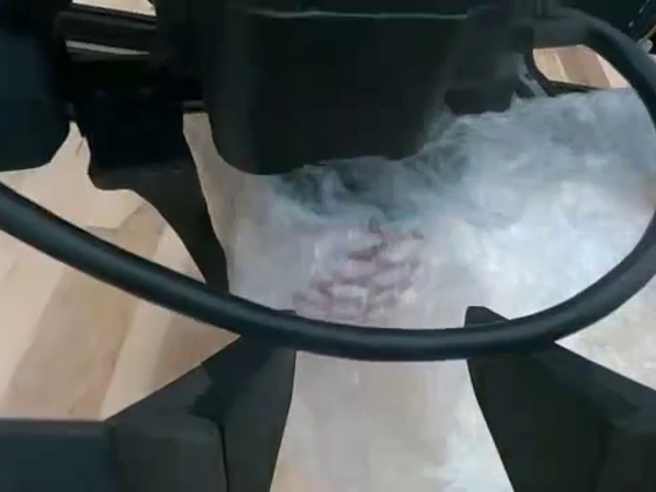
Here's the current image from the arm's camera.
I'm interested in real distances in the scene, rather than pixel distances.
[INFO] the spot at (388, 346) ↔ the spot at (550, 455) distance: 31 mm
[INFO] camera depth of the spot at (388, 346): 74 mm
[INFO] which farther the spot at (93, 366) or the spot at (14, 156): The spot at (93, 366)
[INFO] the spot at (398, 345) camera depth: 74 mm
[INFO] Distance (the spot at (398, 345), the spot at (14, 156)): 112 mm
[INFO] the spot at (64, 103) range from camera: 123 mm
[INFO] excess range of the spot at (386, 440) relative to the spot at (550, 455): 141 mm
